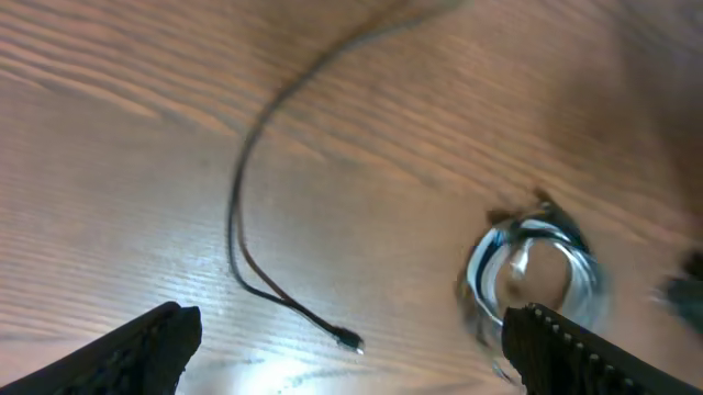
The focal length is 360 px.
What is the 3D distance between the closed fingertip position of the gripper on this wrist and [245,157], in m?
0.221

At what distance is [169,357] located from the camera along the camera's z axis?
8.9 cm

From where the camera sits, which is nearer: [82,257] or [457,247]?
[82,257]

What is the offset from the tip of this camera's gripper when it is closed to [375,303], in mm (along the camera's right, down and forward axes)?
(20, 64, 235)

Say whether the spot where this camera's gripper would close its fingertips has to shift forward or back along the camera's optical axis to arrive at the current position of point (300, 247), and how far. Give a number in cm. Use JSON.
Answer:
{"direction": "forward", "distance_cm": 21.2}

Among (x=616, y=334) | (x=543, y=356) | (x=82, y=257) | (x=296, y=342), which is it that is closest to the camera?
(x=543, y=356)

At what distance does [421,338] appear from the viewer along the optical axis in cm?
34.5

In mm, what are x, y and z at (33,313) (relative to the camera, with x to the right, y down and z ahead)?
(-243, 88, 268)

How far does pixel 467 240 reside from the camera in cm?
34.3

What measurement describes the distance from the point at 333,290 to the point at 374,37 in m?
0.221

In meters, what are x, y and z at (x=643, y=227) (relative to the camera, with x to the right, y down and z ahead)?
(0.319, 0.033, 0.390)

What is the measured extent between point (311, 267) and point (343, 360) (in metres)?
0.096

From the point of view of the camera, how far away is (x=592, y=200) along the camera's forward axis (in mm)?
370

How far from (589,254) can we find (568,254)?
0.027 meters

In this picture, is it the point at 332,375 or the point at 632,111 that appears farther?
the point at 632,111

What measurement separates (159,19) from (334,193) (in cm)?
18.7

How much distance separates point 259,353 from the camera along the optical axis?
311mm

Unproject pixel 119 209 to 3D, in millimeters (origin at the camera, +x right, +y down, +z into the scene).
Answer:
(-180, 9, 272)

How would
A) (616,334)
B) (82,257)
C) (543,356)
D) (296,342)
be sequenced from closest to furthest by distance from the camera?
(543,356)
(82,257)
(296,342)
(616,334)

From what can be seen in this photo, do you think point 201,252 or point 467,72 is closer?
point 201,252

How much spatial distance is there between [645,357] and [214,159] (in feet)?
1.707

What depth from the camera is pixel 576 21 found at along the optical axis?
340mm

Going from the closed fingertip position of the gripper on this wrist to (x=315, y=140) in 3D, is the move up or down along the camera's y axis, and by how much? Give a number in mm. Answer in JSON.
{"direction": "up", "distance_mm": 81}

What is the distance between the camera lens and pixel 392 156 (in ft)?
1.034

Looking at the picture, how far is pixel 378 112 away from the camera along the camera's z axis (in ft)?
1.008

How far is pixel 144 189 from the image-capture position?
274mm

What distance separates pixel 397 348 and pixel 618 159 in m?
0.302
